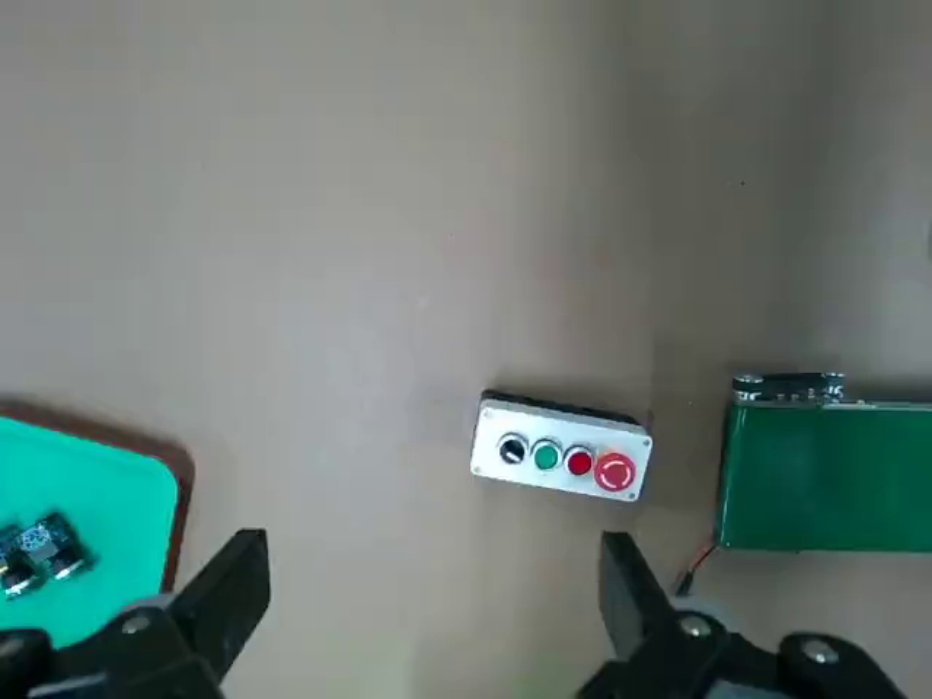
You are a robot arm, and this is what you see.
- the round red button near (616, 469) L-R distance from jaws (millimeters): 142 to the right
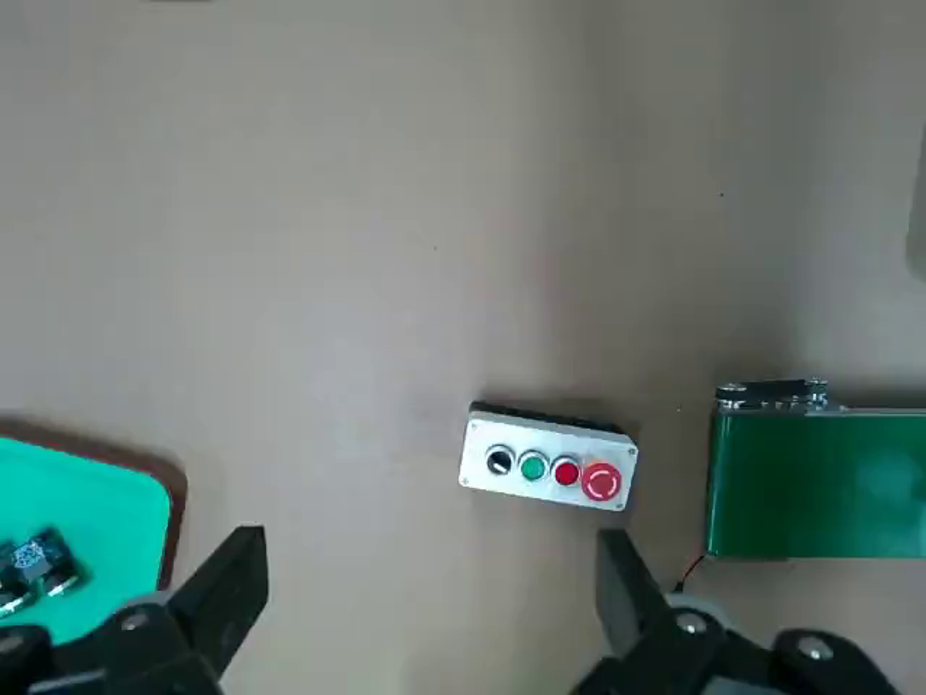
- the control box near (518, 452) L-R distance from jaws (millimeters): 54 to the right
